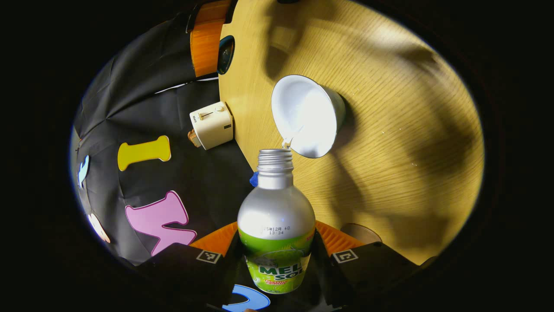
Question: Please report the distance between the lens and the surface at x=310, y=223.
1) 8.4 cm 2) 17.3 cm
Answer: 1

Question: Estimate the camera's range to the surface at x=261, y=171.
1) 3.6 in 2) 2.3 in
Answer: 1

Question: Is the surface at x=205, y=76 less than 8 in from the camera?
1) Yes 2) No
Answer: 2

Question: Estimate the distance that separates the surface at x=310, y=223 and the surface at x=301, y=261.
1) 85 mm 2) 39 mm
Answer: 2

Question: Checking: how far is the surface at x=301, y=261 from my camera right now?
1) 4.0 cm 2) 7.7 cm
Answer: 2

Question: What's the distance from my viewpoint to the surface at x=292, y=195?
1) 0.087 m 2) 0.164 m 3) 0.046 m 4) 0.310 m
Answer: 1

